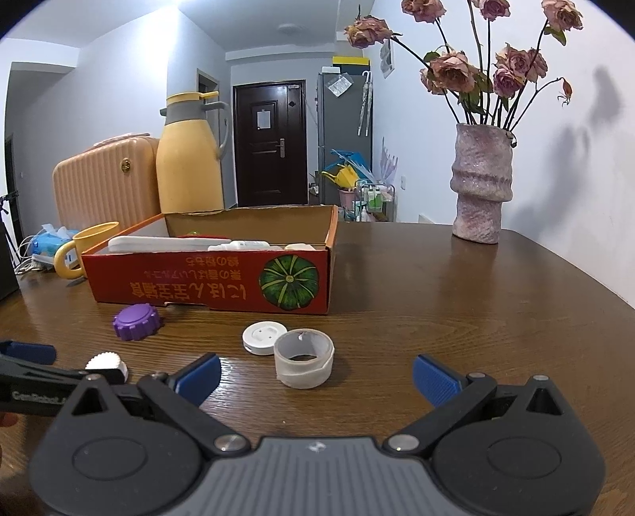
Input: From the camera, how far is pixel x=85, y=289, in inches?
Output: I'd say 14.3 inches.
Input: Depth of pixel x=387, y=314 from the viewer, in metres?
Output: Approximately 0.301 metres.
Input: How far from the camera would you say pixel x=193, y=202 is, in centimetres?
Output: Pixel x=193, y=202 sits about 52.7 centimetres away.
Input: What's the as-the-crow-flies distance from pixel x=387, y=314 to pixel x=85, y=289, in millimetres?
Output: Close to 447 millimetres.
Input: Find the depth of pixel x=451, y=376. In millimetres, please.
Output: About 98 millimetres from the camera.
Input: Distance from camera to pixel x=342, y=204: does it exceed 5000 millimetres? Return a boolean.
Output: false
